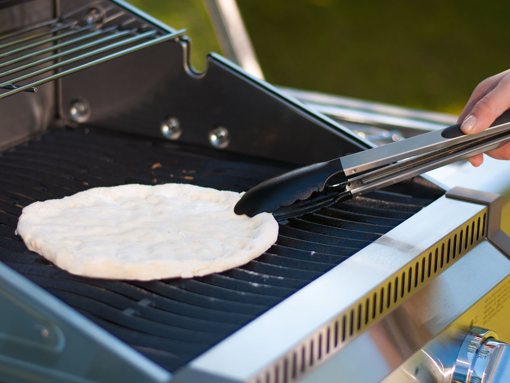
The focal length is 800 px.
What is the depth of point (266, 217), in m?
0.718
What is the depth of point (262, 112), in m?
0.874
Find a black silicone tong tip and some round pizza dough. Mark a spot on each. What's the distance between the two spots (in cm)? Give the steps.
Black silicone tong tip: pixel (287, 188), depth ~ 71.5 cm
Round pizza dough: pixel (146, 232), depth ~ 70.0 cm
Difference in the image plane ~ 13.0 cm
Depth difference = 71.5 - 70.0 = 1.5 cm
Total distance = sqrt(difference in the image plane**2 + depth difference**2) = sqrt(13.0**2 + 1.5**2) = 13.1 cm
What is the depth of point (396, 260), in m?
0.632
